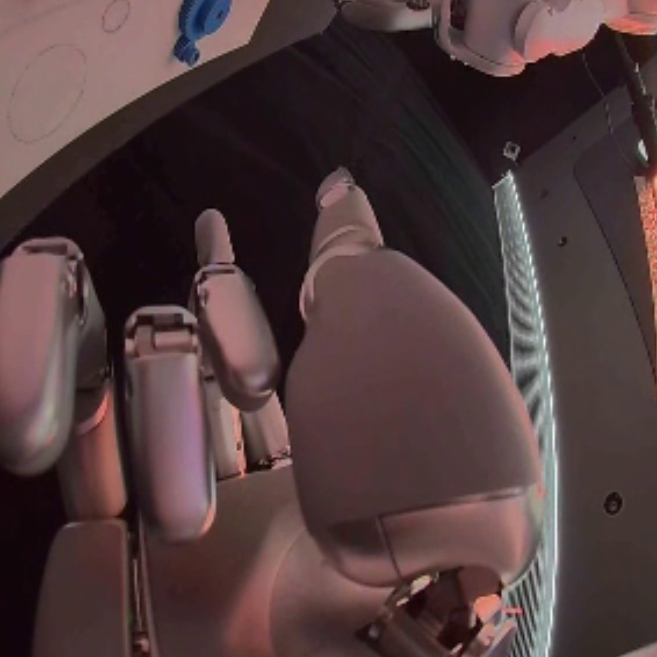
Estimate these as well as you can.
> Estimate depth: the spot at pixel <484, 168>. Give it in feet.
7.7 feet
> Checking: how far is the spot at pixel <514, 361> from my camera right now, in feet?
5.1 feet
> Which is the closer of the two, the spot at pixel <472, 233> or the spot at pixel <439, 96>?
The spot at pixel <472, 233>
